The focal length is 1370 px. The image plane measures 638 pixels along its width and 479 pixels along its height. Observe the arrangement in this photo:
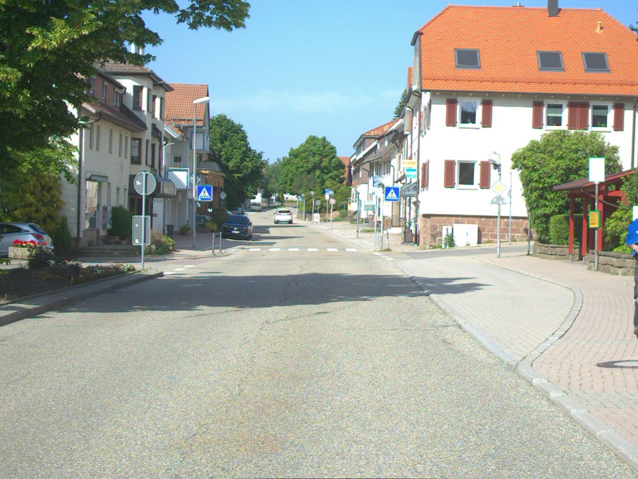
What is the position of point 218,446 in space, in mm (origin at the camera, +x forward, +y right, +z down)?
(9389, -688, 1408)

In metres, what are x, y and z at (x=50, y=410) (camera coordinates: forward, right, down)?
(11.27, -2.20, 1.39)

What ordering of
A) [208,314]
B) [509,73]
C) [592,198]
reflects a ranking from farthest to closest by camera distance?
[509,73] → [592,198] → [208,314]

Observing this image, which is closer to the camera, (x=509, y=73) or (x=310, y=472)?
(x=310, y=472)

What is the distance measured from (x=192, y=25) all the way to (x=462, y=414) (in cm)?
1386

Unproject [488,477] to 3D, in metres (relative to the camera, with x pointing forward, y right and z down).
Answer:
(8.35, 1.04, 1.44)

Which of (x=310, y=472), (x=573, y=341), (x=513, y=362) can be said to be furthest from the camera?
(x=573, y=341)

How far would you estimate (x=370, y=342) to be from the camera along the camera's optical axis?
17.7m

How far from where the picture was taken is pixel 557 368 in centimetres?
1454

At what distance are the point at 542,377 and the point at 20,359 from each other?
587 centimetres

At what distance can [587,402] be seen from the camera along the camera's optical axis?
11660mm

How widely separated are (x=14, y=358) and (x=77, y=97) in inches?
409

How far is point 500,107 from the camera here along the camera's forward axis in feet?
209

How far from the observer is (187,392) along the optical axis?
1244 centimetres

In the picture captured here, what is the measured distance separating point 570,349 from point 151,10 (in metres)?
8.27

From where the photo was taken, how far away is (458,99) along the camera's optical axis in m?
63.8

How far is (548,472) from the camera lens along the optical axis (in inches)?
337

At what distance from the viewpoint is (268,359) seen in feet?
51.2

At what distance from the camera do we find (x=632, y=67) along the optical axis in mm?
64844

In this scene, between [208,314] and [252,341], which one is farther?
[208,314]

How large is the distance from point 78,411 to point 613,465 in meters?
4.50

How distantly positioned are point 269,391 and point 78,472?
4.19 meters

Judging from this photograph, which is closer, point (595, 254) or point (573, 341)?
point (573, 341)
